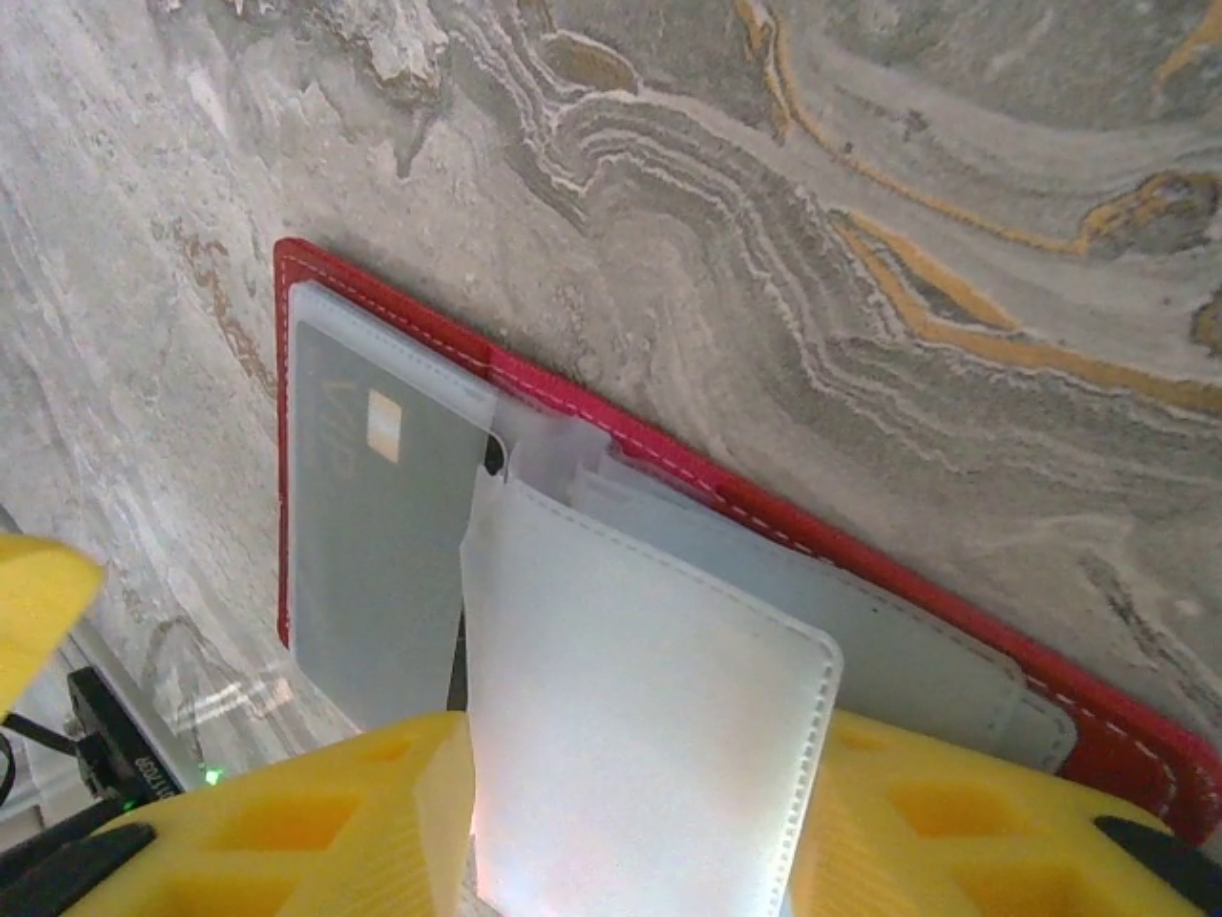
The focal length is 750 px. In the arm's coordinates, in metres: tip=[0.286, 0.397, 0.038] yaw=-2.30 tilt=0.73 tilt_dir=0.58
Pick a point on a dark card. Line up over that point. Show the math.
Dark card: at (373, 535)
Where the gripper would land: (652, 718)
Gap right in the picture ~ -0.075 m
Gap up in the picture ~ 0.006 m
Picture right, in the arm's axes = (cos(yaw), sin(yaw)) = (cos(-2.30), sin(-2.30)) = (-0.666, -0.746)
Picture up, in the arm's axes = (-sin(yaw), cos(yaw)) = (0.746, -0.666)
Move = gap right * picture right + gap up * picture up = -0.075 * (-0.666, -0.746) + 0.006 * (0.746, -0.666) = (0.054, 0.052) m
Goal = tip + move = (0.286, 0.397) + (0.054, 0.052) = (0.340, 0.449) m
Distance to move = sqrt(0.054**2 + 0.052**2) = 0.075 m
Lined up to begin with (within 0.02 m)? 0.075 >= 0.02, so no
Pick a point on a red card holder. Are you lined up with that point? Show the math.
Red card holder: at (802, 520)
Where the gripper would land: (652, 718)
Gap right in the picture ~ 0.014 m
Gap up in the picture ~ 0.028 m
Picture right, in the arm's axes = (cos(yaw), sin(yaw)) = (cos(-2.30), sin(-2.30)) = (-0.666, -0.746)
Picture up, in the arm's axes = (-sin(yaw), cos(yaw)) = (0.746, -0.666)
Move = gap right * picture right + gap up * picture up = 0.014 * (-0.666, -0.746) + 0.028 * (0.746, -0.666) = (0.012, -0.029) m
Goal = tip + move = (0.286, 0.397) + (0.012, -0.029) = (0.298, 0.368) m
Distance to move = sqrt(0.012**2 + (-0.029)**2) = 0.031 m
Lined up (within 0.02 m)? 0.031 >= 0.02, so no
